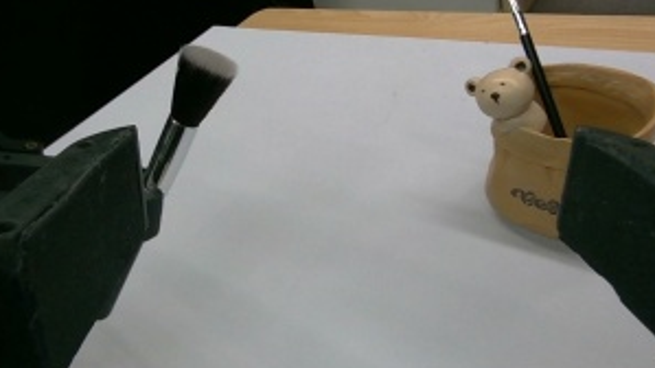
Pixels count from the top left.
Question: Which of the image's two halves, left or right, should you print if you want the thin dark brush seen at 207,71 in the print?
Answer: left

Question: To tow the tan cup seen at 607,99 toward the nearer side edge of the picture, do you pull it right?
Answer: yes

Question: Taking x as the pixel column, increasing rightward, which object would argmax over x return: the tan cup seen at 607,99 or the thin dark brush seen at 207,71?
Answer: the tan cup

